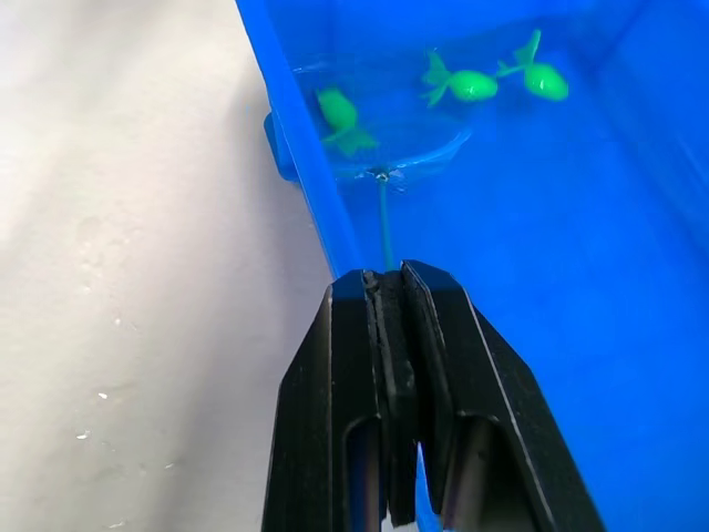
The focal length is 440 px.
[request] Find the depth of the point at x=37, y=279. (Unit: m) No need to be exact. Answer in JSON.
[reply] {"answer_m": 0.21}
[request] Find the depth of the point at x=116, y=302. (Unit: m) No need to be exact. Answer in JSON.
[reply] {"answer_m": 0.20}
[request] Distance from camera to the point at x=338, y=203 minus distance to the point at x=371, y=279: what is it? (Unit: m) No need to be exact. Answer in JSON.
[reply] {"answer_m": 0.04}
